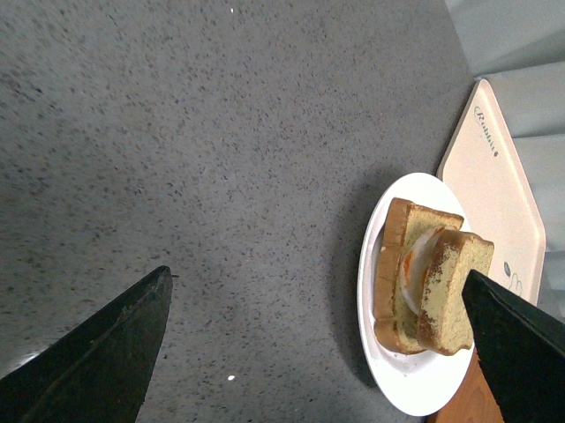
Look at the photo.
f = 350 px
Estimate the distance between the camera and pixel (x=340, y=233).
The image puts pixel (x=340, y=233) at a depth of 11.9 in.
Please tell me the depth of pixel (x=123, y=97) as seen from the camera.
Along the camera's viewing axis, pixel (x=123, y=97) is 7.6 in out.
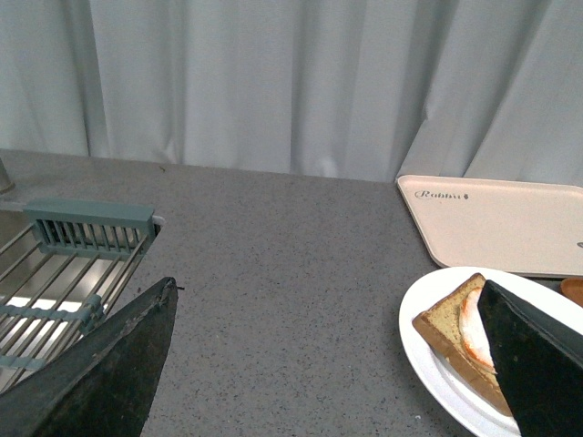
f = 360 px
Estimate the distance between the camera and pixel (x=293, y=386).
The image puts pixel (x=293, y=386) at a depth of 13.1 in.
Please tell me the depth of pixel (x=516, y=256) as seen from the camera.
Along the camera's viewing axis, pixel (x=516, y=256) is 21.0 in out.
